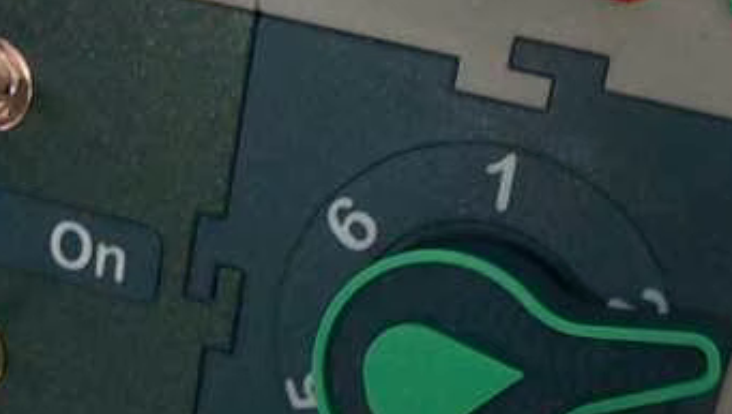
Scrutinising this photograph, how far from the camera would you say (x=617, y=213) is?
0.15 meters

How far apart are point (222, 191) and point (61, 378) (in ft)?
0.17

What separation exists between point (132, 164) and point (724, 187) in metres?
0.11

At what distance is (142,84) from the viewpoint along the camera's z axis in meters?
0.18

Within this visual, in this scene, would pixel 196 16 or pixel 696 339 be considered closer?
pixel 696 339

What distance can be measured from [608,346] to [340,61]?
0.222 ft

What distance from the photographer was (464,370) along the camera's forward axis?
13.8 centimetres

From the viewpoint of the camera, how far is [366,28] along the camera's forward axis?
0.532ft

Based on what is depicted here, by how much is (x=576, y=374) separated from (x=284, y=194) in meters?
0.06

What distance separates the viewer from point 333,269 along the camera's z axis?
0.17m

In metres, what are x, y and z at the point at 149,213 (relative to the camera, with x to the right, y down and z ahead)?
(-0.039, 0.002, 0.179)

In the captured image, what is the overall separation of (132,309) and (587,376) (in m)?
0.09

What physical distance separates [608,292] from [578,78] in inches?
1.43

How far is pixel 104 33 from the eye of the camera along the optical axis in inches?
7.03

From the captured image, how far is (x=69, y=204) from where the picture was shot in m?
0.18

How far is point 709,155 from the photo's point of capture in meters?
0.14

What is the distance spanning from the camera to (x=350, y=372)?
14.7 centimetres

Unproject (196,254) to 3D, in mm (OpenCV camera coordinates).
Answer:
(-30, 9, 176)

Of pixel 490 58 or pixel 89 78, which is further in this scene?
pixel 89 78

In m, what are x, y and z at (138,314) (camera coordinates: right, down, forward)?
(-0.042, 0.021, 0.181)
